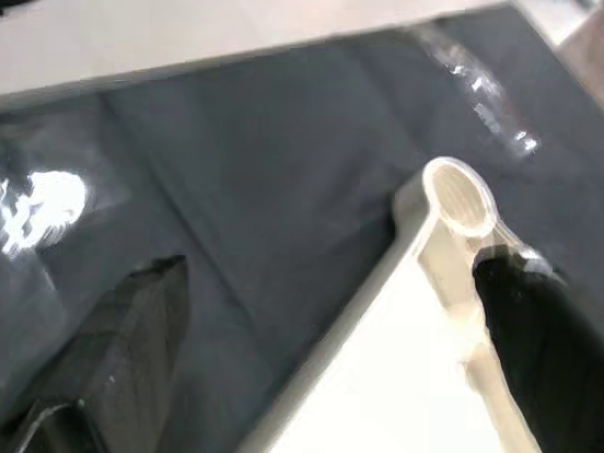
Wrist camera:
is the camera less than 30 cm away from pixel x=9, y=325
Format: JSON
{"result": true}
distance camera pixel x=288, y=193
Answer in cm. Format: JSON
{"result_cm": 25.8}
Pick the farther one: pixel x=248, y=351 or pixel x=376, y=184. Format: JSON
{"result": "pixel x=376, y=184"}
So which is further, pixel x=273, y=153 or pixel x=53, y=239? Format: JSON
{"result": "pixel x=273, y=153"}
